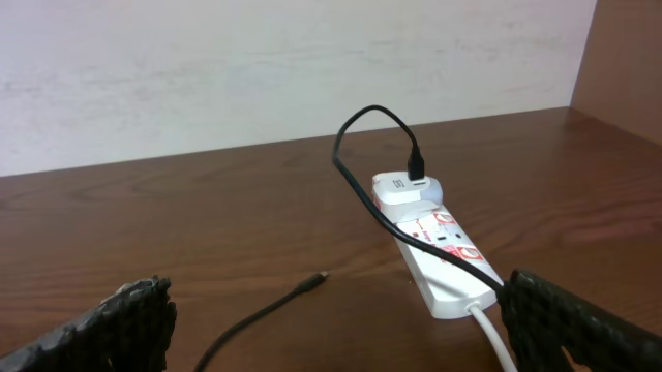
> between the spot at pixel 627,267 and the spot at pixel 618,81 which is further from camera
the spot at pixel 618,81
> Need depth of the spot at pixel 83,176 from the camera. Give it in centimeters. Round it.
56 cm
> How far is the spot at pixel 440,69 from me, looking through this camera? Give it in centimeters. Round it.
57 cm
